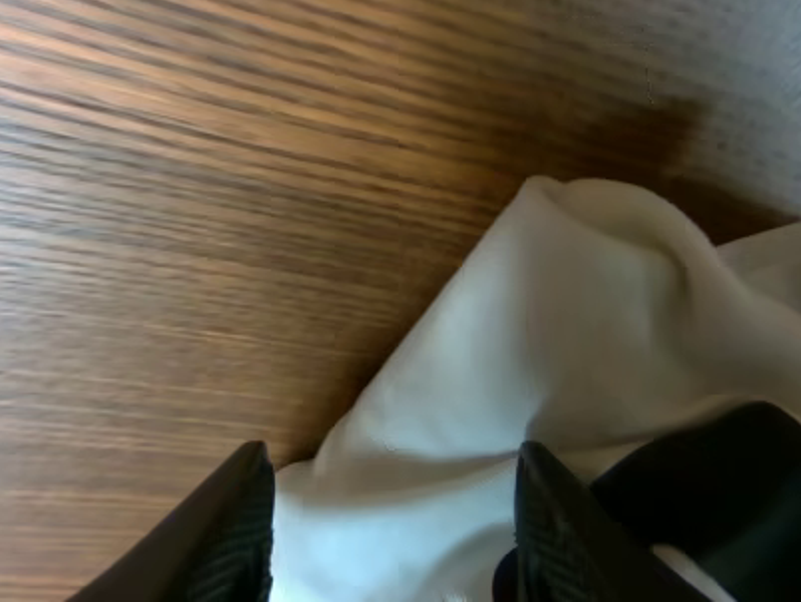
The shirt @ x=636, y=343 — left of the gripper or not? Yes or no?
no
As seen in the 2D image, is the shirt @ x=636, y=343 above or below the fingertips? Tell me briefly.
In the 2D image, the shirt @ x=636, y=343 is above the fingertips.
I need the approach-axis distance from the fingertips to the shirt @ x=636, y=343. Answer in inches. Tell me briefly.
The approach depth from the fingertips to the shirt @ x=636, y=343 is about 0.7 inches.
